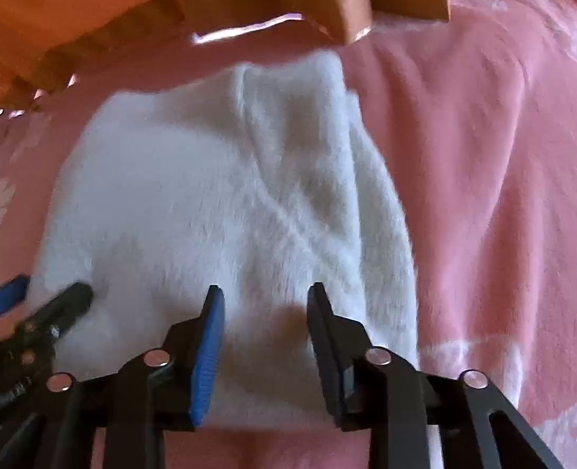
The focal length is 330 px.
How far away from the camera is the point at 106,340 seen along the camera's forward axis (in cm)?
16.6

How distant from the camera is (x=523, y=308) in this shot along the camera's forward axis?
0.162 meters

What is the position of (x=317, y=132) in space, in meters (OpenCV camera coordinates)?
(0.019, -0.064, 0.201)

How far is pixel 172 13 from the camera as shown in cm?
36.8

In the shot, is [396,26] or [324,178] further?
[396,26]

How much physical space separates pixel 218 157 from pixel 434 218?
14.6 cm

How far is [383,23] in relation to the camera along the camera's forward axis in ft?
1.024

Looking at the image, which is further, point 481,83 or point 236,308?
point 481,83

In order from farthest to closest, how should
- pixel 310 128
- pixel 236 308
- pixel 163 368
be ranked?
pixel 310 128, pixel 236 308, pixel 163 368

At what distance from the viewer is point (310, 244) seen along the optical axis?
0.564 feet

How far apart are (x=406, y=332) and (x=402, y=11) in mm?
341

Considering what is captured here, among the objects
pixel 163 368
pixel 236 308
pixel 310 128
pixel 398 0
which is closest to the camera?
pixel 163 368

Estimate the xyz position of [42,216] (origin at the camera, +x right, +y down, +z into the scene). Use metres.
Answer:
(-0.280, -0.016, 0.299)

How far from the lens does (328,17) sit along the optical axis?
303 mm

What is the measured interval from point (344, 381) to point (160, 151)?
0.660ft

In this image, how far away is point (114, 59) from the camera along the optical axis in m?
0.411

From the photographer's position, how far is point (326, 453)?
0.150 m

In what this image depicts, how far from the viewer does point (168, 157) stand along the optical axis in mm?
215

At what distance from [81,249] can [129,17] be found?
0.362 meters

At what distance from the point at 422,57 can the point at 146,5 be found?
36.3cm

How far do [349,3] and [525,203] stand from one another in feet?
0.833

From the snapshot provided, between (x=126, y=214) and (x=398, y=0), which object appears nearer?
(x=126, y=214)

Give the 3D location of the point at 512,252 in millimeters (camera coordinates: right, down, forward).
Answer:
(147, 14, 179)
